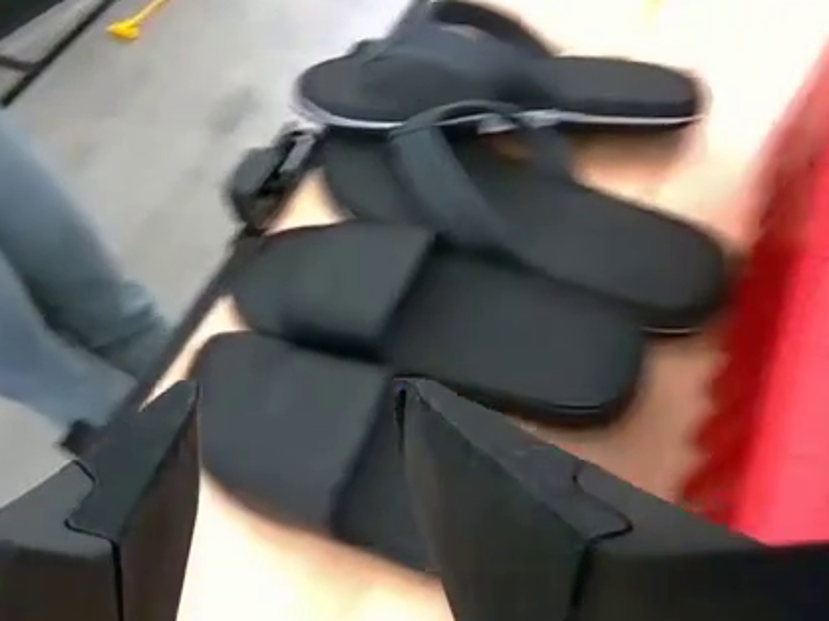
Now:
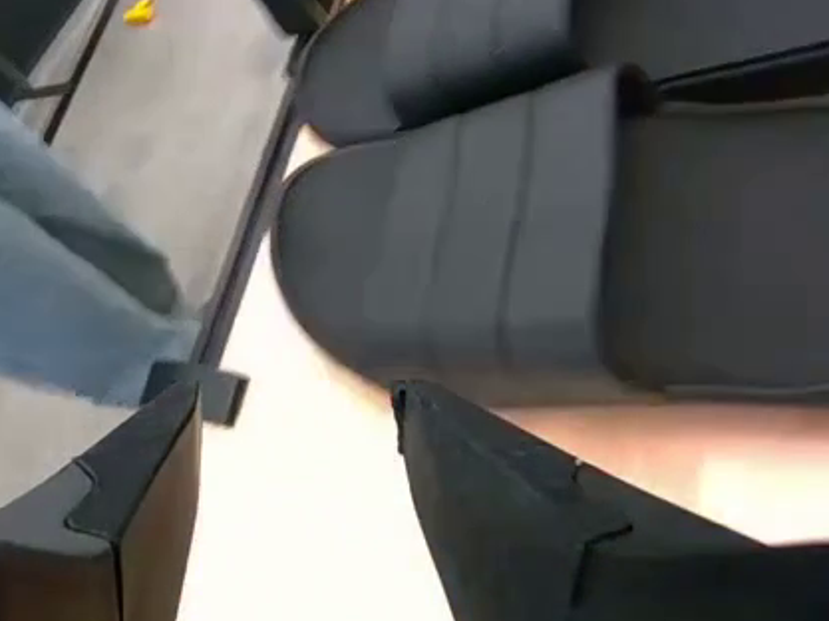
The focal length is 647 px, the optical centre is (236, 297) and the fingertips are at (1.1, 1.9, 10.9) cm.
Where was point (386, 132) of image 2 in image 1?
[276, 333]
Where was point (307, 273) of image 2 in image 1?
[208, 411]
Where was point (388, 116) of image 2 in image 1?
[282, 326]
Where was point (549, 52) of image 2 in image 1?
[369, 344]
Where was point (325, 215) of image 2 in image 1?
[226, 374]
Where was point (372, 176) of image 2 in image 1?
[261, 364]
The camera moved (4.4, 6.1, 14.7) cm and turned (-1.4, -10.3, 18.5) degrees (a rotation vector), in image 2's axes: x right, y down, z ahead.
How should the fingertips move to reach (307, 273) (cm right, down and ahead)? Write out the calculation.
Match in image 1: (208, 411)
Lens distortion: small
With the camera's turn undone = (208, 411) rotated by (1.4, 10.3, -18.5) degrees = (358, 381)
Parallax in y = 381 - 273 = 108 px
Pixels from centre = 381 - 297 = 84 px
Depth = (focal length * move down - pixels from centre * move ahead) / parallax = (647 * 6.1 - 84 * 14.7) / 108 = (3946.7 - 1234.8) / 108 = 2711.9 / 108 = 25.1 cm
Right of the camera = (x - centre x) * depth / focal length = (307 - 236) * 25.1 / 647 = 2.8 cm
Down from the camera = (y - centre y) * depth / focal length = (273 - 297) * 25.1 / 647 = -0.9 cm
From the fingertips = (right, down, depth) - fingertips = (2.8, -0.9, 25.1) - (1.1, 1.9, 10.9) = (1.7, -2.8, 14.2) cm
Would the fingertips close on that exact spot? no
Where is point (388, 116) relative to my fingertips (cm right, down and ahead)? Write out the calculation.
Match in image 1: (282, 326)
Lens distortion: small
With the camera's turn undone = (282, 326) rotated by (1.4, 10.3, -18.5) degrees = (404, 275)
Parallax in y = 275 - 116 = 159 px
Pixels from centre = 275 - 297 = -22 px
Depth = (focal length * move down - pixels from centre * move ahead) / parallax = (647 * 6.1 - (-22) * 14.7) / 159 = (3946.7 - (-323.4)) / 159 = 4270.1 / 159 = 26.9 cm
Right of the camera = (x - centre x) * depth / focal length = (388 - 236) * 26.9 / 647 = 6.3 cm
Down from the camera = (y - centre y) * depth / focal length = (116 - 297) * 26.9 / 647 = -7.5 cm
From the fingertips = (right, down, depth) - fingertips = (6.3, -7.5, 26.9) - (1.1, 1.9, 10.9) = (5.2, -9.4, 16.0) cm
Would the fingertips close on that exact spot? no
